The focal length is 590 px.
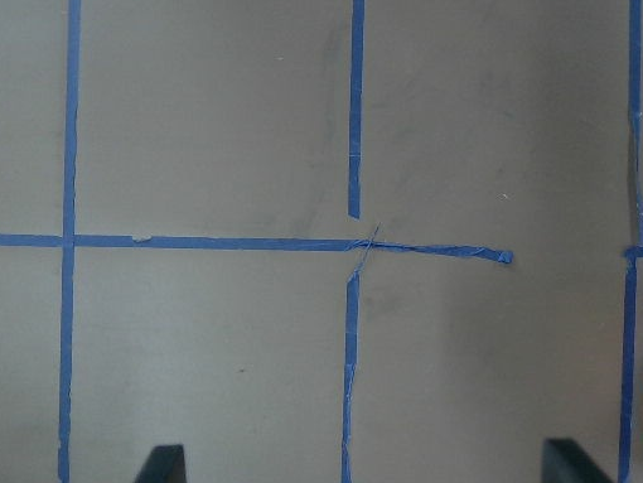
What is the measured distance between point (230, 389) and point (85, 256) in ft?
0.550

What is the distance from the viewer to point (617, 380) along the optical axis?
1.649 ft

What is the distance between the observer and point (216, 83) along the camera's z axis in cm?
49.6

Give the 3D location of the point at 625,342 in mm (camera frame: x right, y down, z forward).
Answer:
(260, 86, 502)

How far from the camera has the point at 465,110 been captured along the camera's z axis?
0.498 metres

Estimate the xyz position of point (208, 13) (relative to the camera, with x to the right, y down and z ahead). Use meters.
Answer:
(-0.095, -0.193, 0.495)

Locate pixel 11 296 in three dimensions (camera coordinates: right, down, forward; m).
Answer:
(-0.265, 0.047, 0.497)

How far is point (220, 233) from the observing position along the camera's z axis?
1.635 feet

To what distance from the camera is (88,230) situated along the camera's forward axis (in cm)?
49.8

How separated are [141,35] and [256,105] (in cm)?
11.4

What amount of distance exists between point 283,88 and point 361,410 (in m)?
0.282

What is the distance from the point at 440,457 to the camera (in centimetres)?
50.2

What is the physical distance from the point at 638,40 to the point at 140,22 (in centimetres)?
42.2

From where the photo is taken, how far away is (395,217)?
49.9 centimetres

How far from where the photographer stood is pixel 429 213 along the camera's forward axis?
0.499m

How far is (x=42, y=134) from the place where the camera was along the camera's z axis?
1.625 feet

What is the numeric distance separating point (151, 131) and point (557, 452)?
435 millimetres

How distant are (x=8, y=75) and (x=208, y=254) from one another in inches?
8.99
